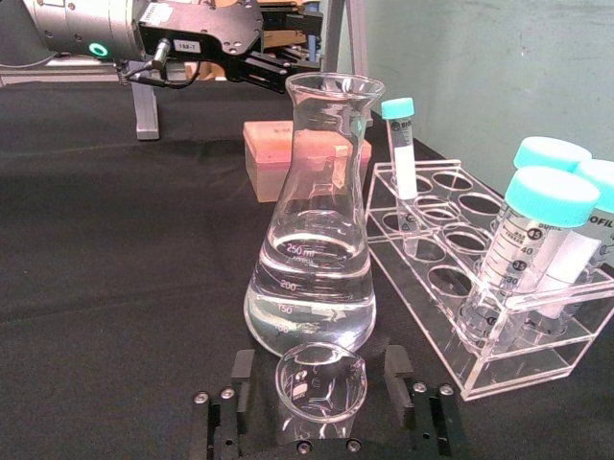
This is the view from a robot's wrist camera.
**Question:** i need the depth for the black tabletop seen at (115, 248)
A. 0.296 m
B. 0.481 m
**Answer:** A

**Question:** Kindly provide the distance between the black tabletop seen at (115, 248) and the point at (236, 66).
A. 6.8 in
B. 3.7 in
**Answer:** A

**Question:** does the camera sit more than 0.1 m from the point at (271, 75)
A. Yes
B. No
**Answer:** A

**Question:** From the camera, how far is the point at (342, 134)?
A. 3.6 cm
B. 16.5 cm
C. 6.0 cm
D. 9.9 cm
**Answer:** B

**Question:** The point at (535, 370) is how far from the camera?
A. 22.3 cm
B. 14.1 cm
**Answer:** A

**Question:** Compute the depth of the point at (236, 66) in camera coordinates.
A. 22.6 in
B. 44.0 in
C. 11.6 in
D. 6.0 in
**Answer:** C

